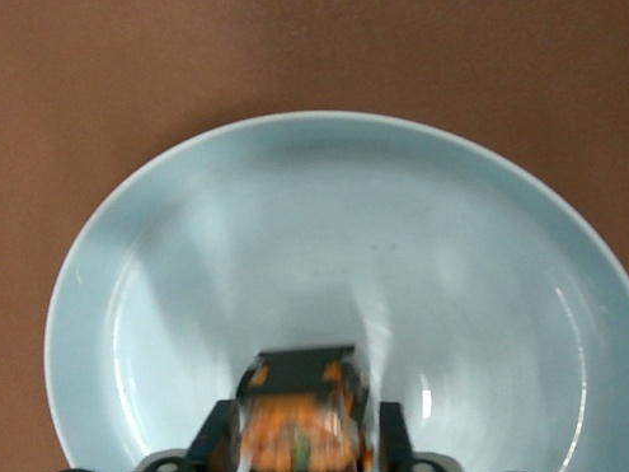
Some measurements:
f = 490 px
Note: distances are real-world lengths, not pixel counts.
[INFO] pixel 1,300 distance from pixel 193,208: 9 centimeters
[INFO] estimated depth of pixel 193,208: 15 centimeters
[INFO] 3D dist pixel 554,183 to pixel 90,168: 14 centimeters
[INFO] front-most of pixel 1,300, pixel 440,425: Pixel 440,425
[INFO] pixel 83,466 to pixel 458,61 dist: 18 centimeters
